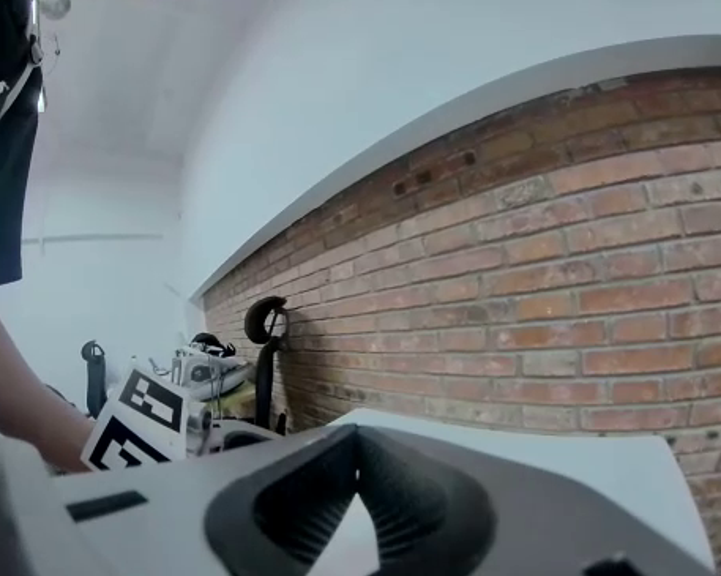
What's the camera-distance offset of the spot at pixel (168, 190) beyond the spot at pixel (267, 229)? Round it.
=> 113 cm
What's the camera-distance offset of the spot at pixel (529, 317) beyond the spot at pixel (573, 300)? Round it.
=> 6 cm
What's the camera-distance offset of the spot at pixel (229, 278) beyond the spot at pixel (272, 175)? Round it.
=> 65 cm
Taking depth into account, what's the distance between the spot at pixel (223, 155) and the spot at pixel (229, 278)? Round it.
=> 71 cm
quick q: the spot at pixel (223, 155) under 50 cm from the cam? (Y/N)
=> N
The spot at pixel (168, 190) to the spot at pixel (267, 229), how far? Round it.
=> 208 cm
